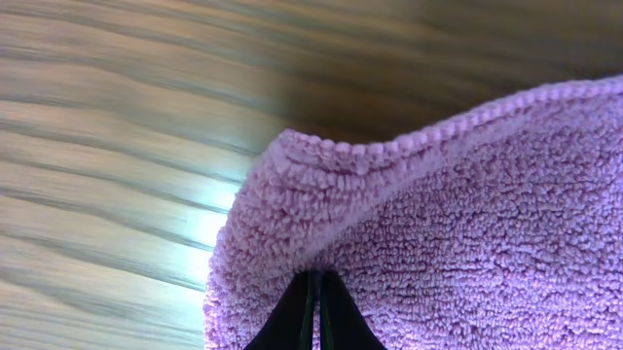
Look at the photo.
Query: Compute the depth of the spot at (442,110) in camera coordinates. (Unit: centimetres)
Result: 8.1 centimetres
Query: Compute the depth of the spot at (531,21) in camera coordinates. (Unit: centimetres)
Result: 7.4 centimetres
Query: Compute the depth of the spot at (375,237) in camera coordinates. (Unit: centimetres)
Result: 9.0 centimetres
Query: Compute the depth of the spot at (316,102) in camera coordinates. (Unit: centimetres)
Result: 8.3 centimetres
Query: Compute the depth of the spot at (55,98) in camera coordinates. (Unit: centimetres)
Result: 8.8 centimetres
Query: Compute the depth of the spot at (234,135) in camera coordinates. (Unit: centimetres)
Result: 8.7 centimetres
